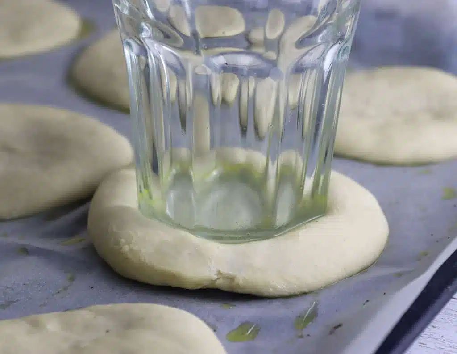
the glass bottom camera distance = 31.5 centimetres
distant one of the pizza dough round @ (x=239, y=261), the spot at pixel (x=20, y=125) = the spot at pixel (x=20, y=125)
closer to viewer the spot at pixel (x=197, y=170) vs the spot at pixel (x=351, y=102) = the spot at pixel (x=197, y=170)
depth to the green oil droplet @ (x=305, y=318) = 28.7 centimetres
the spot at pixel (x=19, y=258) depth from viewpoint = 31.3 centimetres
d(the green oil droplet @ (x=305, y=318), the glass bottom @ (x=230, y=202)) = 4.9 centimetres
